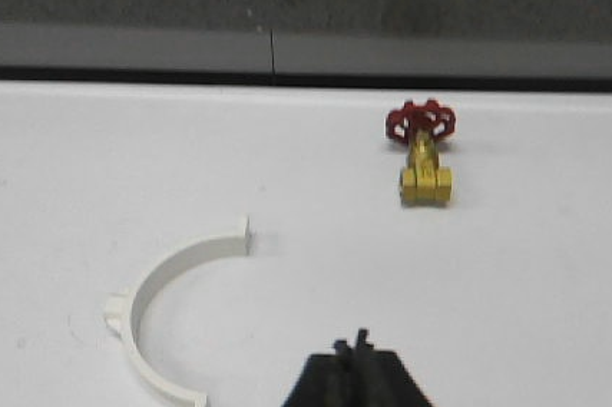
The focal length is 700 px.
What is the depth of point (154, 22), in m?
0.529
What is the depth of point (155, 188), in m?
0.498
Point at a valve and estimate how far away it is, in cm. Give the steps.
Position in the image: (419, 126)
Opposite edges: (420, 105), (420, 202)
Span in pixels = 202 − 105 = 97 px
Actual span ≈ 7.0 cm
Depth = focal length × actual span ÷ span in pixels = 700 × 7.0 ÷ 97 = 50.5 cm
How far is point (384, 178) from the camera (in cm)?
51.1
